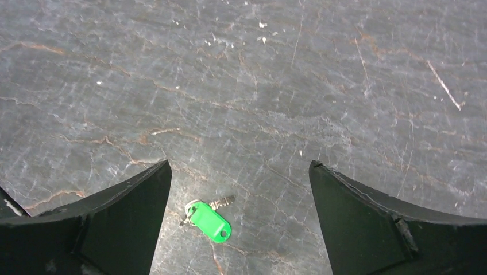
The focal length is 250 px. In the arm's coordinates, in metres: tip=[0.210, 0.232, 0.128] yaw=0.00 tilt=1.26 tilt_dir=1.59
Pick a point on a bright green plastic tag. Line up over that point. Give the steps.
Bright green plastic tag: at (207, 219)
Where the gripper would land: (248, 195)
Error right in the image ≈ -0.041 m
Error up in the image ≈ -0.023 m
Image right, in the arm's axes = (cos(yaw), sin(yaw)) = (cos(0.00), sin(0.00)) = (1.000, 0.000)
Image up, in the arm's axes = (-sin(yaw), cos(yaw)) = (0.000, 1.000)
Move = error right × image right + error up × image up = -0.041 × (1.000, 0.000) + (-0.023) × (0.000, 1.000) = (-0.041, -0.023) m
Target = tip + move = (0.210, 0.232) + (-0.041, -0.023) = (0.169, 0.209) m
Length of the move = √((-0.041)² + (-0.023)²) = 0.047 m
Already lined up (within 0.02 m)? 0.047 ≥ 0.02, so no
